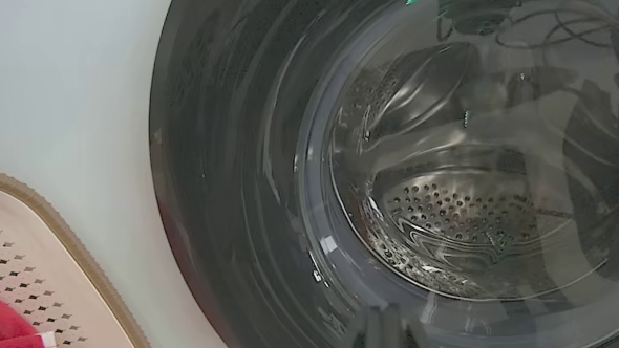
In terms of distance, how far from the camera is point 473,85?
0.352 metres

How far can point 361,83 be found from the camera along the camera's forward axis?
14.03 inches

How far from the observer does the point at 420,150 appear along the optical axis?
14.87 inches

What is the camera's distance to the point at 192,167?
1.173 feet

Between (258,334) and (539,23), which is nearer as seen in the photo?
(539,23)

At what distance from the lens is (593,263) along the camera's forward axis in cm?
34.8

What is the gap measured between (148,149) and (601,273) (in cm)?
34.4

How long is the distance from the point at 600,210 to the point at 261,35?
0.843 feet

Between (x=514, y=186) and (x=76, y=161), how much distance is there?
331mm

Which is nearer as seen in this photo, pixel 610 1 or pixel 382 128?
pixel 610 1

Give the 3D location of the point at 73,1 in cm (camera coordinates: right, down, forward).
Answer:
(-15.3, -11.2, 38.0)

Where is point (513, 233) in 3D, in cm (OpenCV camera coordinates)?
(15.6, 4.5, 37.4)

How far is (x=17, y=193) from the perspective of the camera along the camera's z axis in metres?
0.390

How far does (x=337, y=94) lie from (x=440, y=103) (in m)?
0.074

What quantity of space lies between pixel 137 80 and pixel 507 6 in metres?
0.250

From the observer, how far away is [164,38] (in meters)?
0.337

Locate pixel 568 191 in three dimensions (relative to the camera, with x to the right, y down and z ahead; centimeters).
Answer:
(18.5, 1.2, 34.7)

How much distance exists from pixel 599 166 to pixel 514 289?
11.7 centimetres

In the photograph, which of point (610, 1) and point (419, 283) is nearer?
point (610, 1)

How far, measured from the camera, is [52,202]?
445 mm

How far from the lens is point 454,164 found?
0.374 metres
